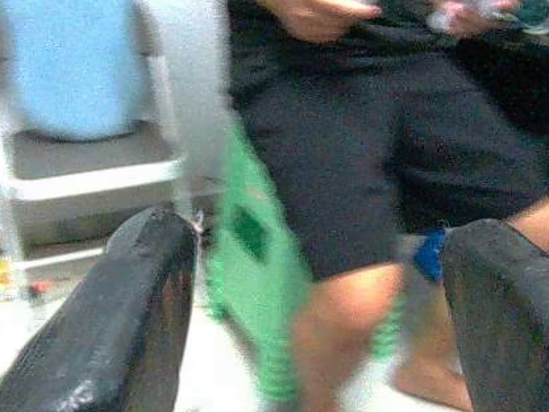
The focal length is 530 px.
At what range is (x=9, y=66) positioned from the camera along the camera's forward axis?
3.838 ft

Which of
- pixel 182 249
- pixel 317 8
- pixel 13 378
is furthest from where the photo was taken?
pixel 317 8

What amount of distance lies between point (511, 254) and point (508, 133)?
0.85 m

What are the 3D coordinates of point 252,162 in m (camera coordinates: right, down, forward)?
(-0.041, -0.079, 0.992)

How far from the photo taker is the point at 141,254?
78 millimetres

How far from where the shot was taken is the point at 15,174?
1.07 metres

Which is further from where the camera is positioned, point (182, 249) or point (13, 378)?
point (182, 249)

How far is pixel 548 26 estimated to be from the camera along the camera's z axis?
1.14 metres

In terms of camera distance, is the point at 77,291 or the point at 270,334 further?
the point at 270,334

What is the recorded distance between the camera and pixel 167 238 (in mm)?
84

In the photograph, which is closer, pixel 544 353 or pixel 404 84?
pixel 544 353

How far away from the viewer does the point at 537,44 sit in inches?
41.65

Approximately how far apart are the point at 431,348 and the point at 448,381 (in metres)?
0.09

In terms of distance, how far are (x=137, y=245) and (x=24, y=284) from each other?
1228 mm

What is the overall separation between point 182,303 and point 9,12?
1261 millimetres

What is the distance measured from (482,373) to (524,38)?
1165 millimetres

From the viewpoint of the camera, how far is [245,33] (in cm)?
82.4

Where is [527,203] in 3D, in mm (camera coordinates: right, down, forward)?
(390, -4, 827)

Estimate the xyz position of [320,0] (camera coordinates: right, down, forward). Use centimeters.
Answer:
(5.7, -25.0, 66.1)

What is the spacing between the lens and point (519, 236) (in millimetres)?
88

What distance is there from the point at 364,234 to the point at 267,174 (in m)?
0.19

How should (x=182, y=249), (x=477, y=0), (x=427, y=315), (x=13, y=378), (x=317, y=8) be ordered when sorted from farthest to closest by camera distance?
(x=427, y=315), (x=477, y=0), (x=317, y=8), (x=182, y=249), (x=13, y=378)

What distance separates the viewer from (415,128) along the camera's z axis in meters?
0.83
